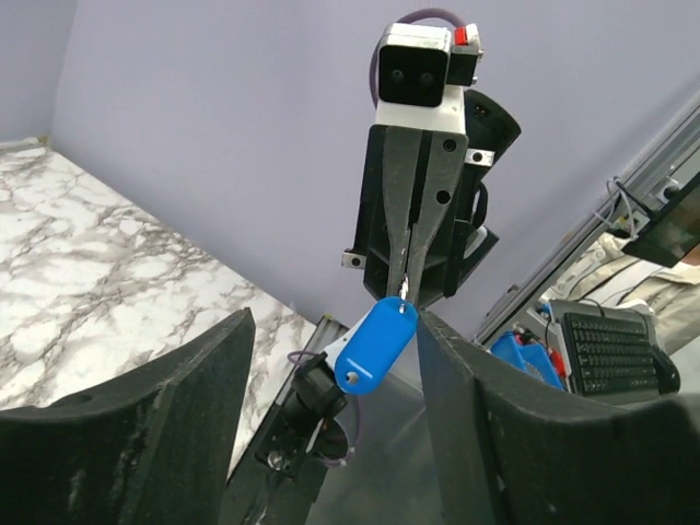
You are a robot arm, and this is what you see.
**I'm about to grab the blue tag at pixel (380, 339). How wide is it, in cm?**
about 2.1 cm

